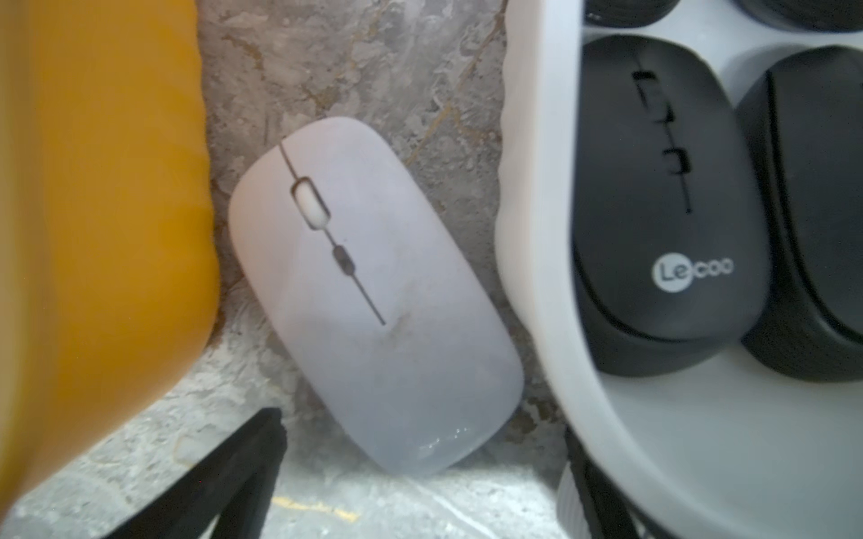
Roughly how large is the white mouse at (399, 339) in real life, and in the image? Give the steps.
Actual span ≈ 11.8 cm
Opposite edges: (273, 148), (472, 450)
Apparent span = sqrt((472 - 273)^2 + (450 - 148)^2) = 362 px
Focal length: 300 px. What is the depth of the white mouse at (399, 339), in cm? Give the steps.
Distance = focal length * actual span / apparent span = 300 * 11.8 / 362 = 9.8 cm
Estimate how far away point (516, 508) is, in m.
0.11
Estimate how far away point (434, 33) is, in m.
0.11
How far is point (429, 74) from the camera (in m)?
0.11
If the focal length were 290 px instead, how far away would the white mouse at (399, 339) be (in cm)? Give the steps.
Distance = focal length * actual span / apparent span = 290 * 11.8 / 362 = 9.5 cm
